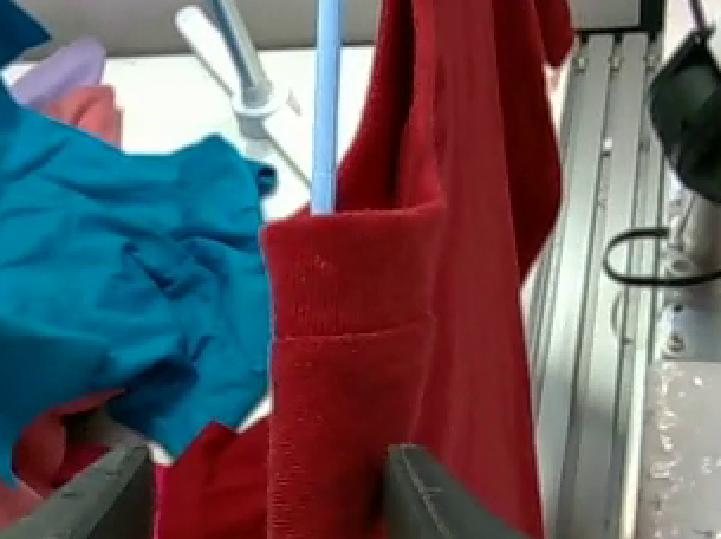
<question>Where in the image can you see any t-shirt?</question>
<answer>(355, 398)</answer>
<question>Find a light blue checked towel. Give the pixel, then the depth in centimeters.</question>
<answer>not in view</answer>
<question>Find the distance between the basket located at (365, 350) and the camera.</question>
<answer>not found</answer>
